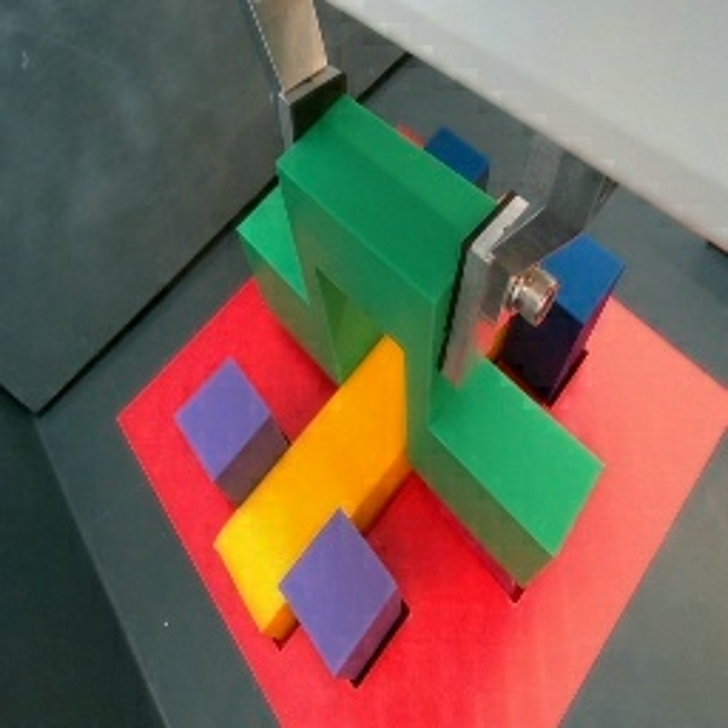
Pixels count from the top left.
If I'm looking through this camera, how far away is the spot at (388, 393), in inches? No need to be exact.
Estimated at 8 inches.
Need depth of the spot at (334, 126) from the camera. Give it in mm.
About 147 millimeters from the camera.
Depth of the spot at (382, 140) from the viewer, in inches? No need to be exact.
6 inches, roughly.
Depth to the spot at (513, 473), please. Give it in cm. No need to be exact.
It's about 16 centimeters away.
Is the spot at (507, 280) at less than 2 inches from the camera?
No.
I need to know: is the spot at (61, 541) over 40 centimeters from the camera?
No.
